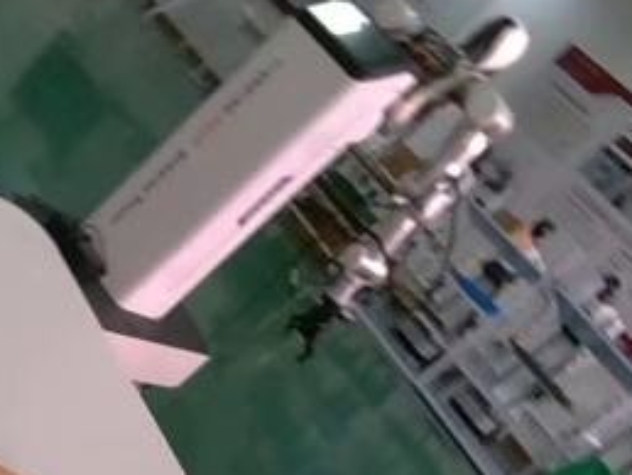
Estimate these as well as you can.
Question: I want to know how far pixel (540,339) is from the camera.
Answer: Approximately 511.0 cm

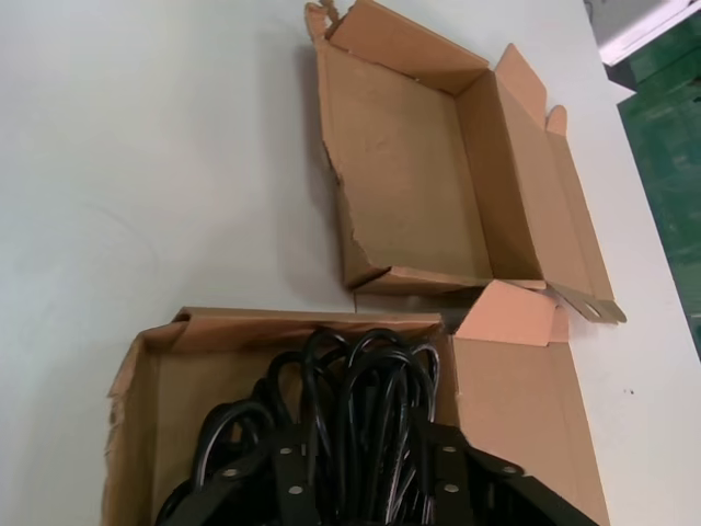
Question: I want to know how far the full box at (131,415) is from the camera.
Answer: Approximately 20.3 cm

